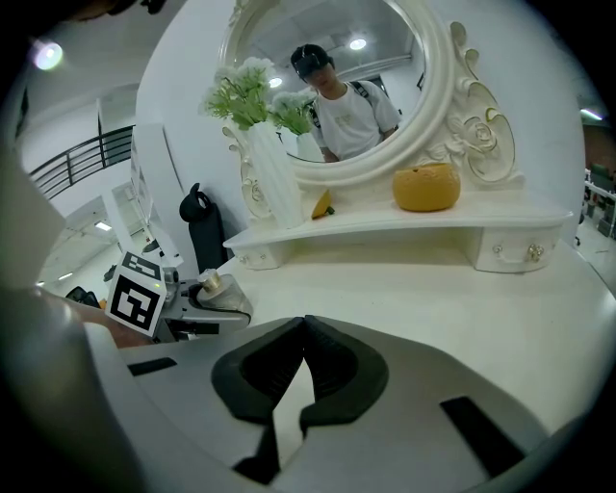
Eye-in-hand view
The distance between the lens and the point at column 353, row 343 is 6.8 cm.
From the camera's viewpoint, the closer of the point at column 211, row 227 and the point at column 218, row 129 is the point at column 218, row 129.
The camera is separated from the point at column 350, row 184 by 26.5 cm.
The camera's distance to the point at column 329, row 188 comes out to 28.7 cm.
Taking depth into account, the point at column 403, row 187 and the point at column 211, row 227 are 75.4 cm apart.
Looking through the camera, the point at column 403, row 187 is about 16.9 cm away.
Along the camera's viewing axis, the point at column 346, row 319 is 17.3 cm out.
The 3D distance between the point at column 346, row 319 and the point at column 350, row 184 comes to 23.5 cm.
